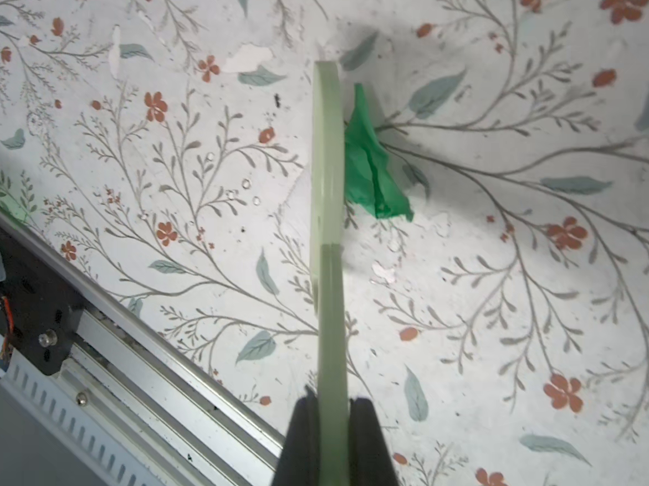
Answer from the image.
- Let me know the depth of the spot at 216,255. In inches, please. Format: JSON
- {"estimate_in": 9.6}
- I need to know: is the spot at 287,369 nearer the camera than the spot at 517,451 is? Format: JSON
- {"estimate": false}
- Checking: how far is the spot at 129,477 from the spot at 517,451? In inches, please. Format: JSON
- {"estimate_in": 10.9}
